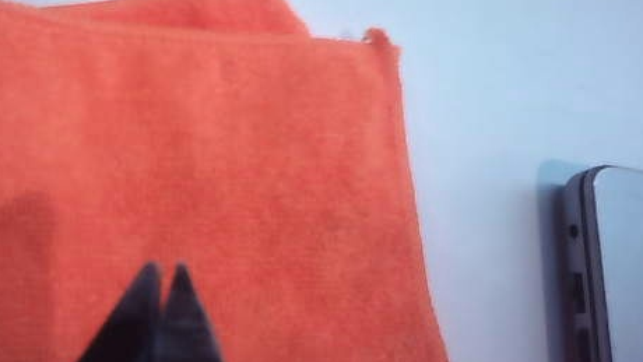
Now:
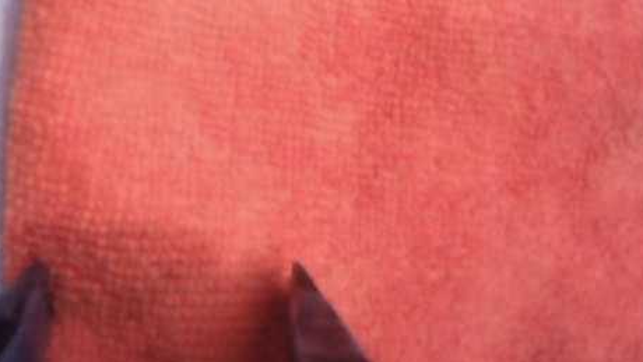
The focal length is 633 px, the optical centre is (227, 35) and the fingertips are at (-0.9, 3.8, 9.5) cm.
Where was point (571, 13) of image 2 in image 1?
[283, 157]
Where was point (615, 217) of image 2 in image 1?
[337, 292]
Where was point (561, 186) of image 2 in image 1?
[294, 274]
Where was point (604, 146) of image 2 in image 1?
[321, 243]
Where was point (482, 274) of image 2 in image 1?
[235, 341]
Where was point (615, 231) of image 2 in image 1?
[338, 302]
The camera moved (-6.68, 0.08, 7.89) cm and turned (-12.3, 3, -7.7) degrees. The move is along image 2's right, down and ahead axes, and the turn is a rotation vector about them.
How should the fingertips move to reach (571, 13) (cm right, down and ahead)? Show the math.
In image 1: (283, 157)
Lens distortion: small
Without the rotation = (283, 157) rotated by (12.3, -3, 7.7) degrees = (242, 24)
Parallax in x = 242 - 571 = -329 px
Pixels from centre = 242 - 227 = 15 px
Depth = (focal length · move right - pixels from centre · move ahead) / parallax = (633 · (-6.68) - 15 · 7.89) / (-329) = (-4228.44 - 118.35) / (-329) = -4346.79 / (-329) = 13.2 cm
Right of the camera = (x - centre x) · depth / focal length = (571 - 227) · 13.2 / 633 = 7.2 cm
Down from the camera = (y - centre y) · depth / focal length = (13 - 35) · 13.2 / 633 = -0.5 cm
From the fingertips = (right, down, depth) - fingertips = (7.2, -0.5, 13.2) - (-0.9, 3.8, 9.5) = (8.1, -4.3, 3.7) cm
Between the fingers? no
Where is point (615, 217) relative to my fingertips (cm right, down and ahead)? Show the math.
In image 1: (337, 292)
Lens distortion: small
Without the rotation = (337, 292) rotated by (12.3, -3, 7.7) degrees = (273, 153)
Parallax in x = 273 - 615 = -342 px
Pixels from centre = 273 - 227 = 46 px
Depth = (focal length · move right - pixels from centre · move ahead) / parallax = (633 · (-6.68) - 46 · 7.89) / (-342) = (-4228.44 - 362.94) / (-342) = -4591.38 / (-342) = 13.4 cm
Right of the camera = (x - centre x) · depth / focal length = (615 - 227) · 13.4 / 633 = 8.2 cm
Down from the camera = (y - centre y) · depth / focal length = (217 - 35) · 13.4 / 633 = 3.9 cm
From the fingertips = (right, down, depth) - fingertips = (8.2, 3.9, 13.4) - (-0.9, 3.8, 9.5) = (9.1, 0.1, 3.9) cm
Between the fingers? no
